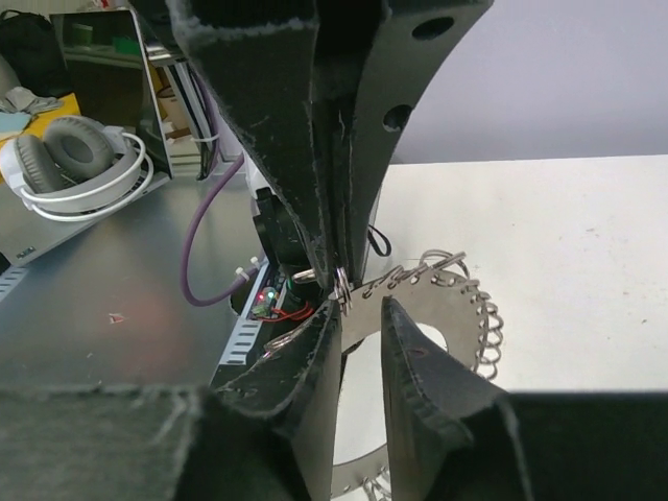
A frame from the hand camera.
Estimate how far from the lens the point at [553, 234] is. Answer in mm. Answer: 496 millimetres.
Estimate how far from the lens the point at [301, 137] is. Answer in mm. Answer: 105 millimetres.
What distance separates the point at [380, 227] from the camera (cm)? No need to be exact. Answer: 57 centimetres.
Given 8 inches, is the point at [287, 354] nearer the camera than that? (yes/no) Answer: Yes.
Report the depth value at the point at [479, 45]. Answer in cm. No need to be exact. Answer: 59 centimetres.
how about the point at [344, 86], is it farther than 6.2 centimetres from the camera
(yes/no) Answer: Yes.
